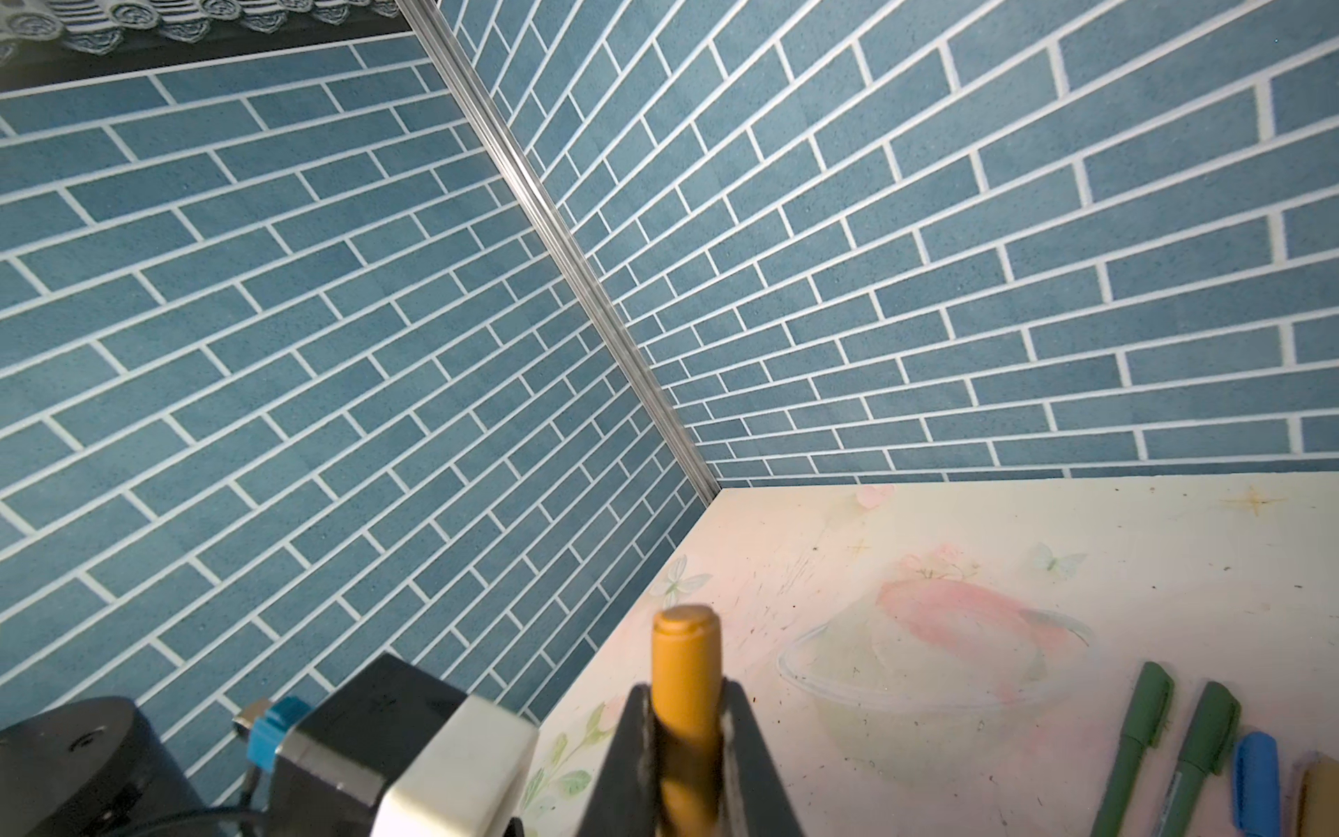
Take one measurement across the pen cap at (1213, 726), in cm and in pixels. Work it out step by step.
Real size ~ 5.3 cm
Opposite edges: (1199, 767), (1227, 690)
Apparent size = sqrt((1227 - 1199)**2 + (767 - 690)**2) = 82 px
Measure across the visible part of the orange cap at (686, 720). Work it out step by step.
Real size ~ 1.1 cm
Opposite edges: (657, 720), (719, 720)
Apparent size = 719 - 657 = 62 px
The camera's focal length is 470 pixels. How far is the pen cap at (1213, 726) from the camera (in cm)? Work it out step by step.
Depth = focal length * real size / apparent size = 470 * 5.3 / 82 = 30.4 cm
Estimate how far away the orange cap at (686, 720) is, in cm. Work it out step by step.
Depth = focal length * real size / apparent size = 470 * 1.1 / 62 = 8.3 cm
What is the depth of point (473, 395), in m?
0.680
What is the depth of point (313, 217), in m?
0.576
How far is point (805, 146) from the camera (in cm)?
48.2
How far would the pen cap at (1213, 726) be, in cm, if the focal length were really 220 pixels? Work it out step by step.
Depth = focal length * real size / apparent size = 220 * 5.3 / 82 = 14.2 cm
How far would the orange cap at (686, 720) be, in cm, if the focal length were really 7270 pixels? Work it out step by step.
Depth = focal length * real size / apparent size = 7270 * 1.1 / 62 = 129.0 cm
